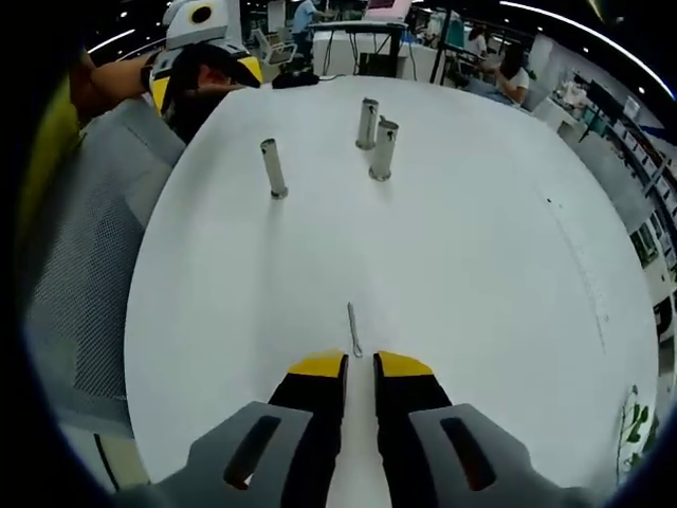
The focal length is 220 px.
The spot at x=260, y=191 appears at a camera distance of 21.7 cm.
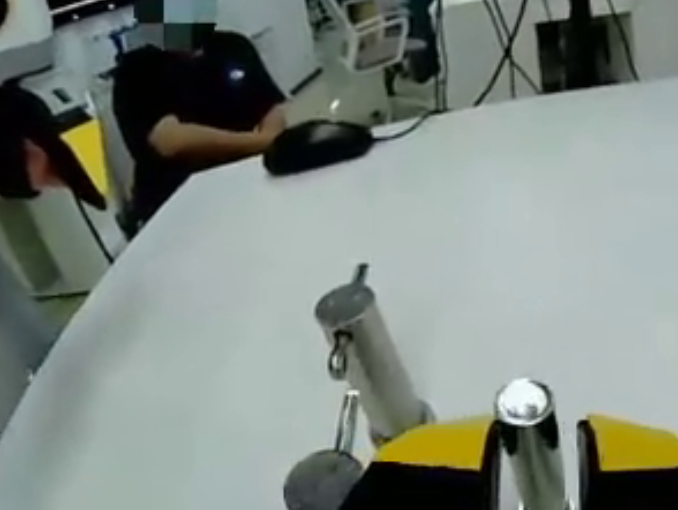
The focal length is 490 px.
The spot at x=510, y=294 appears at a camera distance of 22.7 cm.
